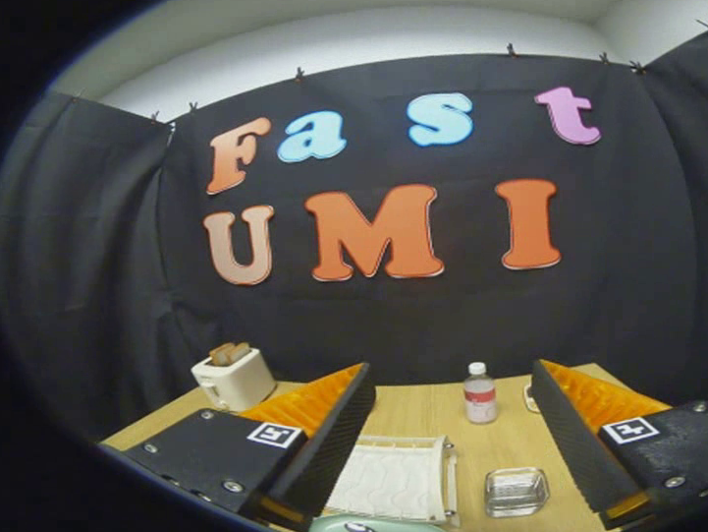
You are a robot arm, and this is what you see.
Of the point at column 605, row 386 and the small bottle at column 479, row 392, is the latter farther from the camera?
Yes
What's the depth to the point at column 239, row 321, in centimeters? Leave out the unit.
85
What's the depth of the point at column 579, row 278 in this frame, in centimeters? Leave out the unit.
53
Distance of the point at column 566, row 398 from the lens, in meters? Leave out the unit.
0.08
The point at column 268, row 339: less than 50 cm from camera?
No
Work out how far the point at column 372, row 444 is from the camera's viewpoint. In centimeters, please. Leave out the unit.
49
